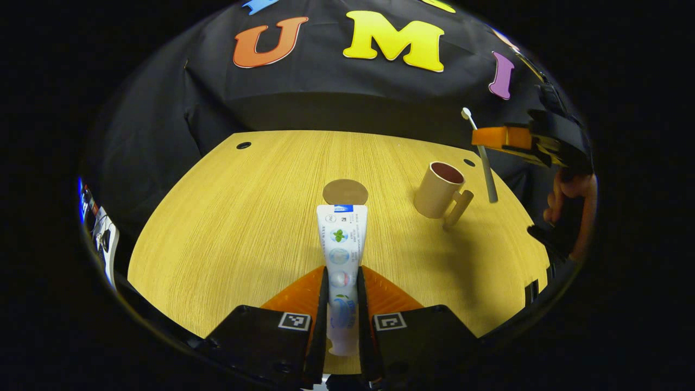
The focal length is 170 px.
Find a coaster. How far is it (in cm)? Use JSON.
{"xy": [346, 191], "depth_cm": 34.3}
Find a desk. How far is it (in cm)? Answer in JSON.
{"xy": [228, 227], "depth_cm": 25.1}
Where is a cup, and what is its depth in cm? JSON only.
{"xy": [439, 189], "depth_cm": 26.5}
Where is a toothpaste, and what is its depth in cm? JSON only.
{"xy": [342, 244], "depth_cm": 12.6}
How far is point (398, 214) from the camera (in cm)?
31.0
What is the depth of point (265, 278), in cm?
20.2
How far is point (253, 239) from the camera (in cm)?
24.5
